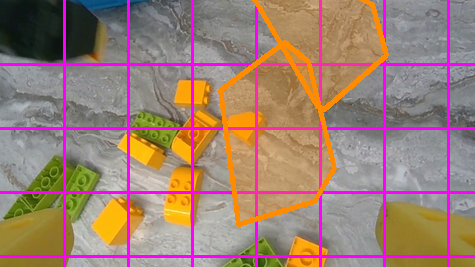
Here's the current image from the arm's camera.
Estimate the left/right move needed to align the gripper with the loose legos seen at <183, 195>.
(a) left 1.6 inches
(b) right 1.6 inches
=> (a)
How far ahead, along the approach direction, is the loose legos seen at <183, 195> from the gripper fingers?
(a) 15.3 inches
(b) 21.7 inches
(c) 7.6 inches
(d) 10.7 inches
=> (c)
